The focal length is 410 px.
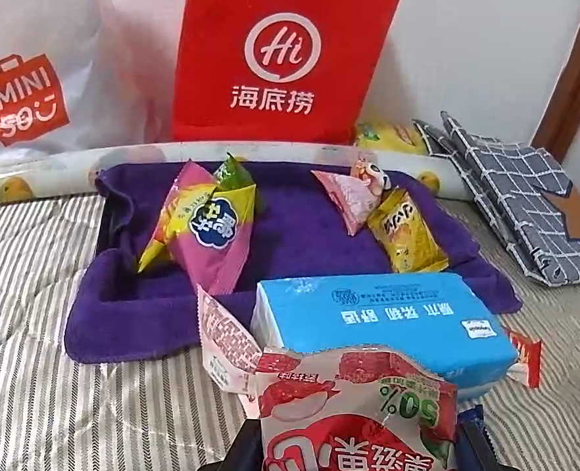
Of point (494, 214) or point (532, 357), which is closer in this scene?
point (532, 357)

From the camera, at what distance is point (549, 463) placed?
208 mm

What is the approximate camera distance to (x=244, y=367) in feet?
0.67

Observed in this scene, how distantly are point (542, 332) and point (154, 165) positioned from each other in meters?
0.42

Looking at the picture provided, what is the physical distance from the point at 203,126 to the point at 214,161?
0.07m

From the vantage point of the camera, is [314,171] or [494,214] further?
[494,214]

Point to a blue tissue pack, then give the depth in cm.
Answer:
(379,320), 22.3 cm

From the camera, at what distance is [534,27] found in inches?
22.68

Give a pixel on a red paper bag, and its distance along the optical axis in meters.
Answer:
(280, 43), 0.421 meters

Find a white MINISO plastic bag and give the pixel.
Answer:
(18, 56)

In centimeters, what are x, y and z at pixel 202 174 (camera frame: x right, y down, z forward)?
(-7.4, -5.3, 33.4)

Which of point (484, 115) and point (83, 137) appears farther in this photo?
point (484, 115)

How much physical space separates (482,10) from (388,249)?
49.6cm

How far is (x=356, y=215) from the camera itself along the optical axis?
0.40 meters

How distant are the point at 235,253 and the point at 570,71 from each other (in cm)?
75.1

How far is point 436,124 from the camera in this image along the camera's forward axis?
66.6 cm

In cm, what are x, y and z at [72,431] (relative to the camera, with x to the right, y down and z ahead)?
(-13.3, 10.4, 19.3)

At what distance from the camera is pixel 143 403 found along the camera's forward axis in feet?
0.72

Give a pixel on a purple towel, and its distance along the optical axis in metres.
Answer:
[287, 247], 0.365 metres

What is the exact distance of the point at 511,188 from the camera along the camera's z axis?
1.712 ft

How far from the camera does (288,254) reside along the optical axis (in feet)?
1.17
